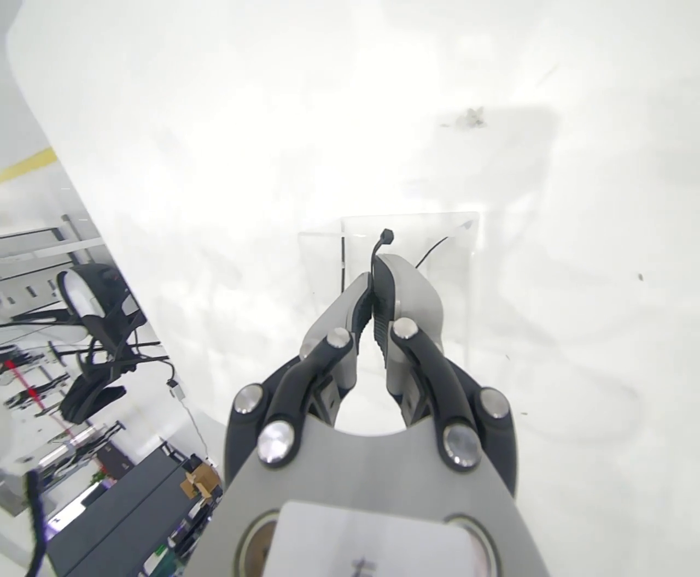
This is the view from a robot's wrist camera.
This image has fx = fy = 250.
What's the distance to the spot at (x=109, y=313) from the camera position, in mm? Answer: 2035 millimetres from the camera.
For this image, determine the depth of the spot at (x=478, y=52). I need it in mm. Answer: Close to 107 millimetres.
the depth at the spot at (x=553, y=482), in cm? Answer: I'd say 17.7 centimetres.
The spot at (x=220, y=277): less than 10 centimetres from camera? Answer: No
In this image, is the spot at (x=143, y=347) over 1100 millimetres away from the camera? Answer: Yes
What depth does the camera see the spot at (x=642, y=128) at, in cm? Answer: It's 9.5 centimetres away.
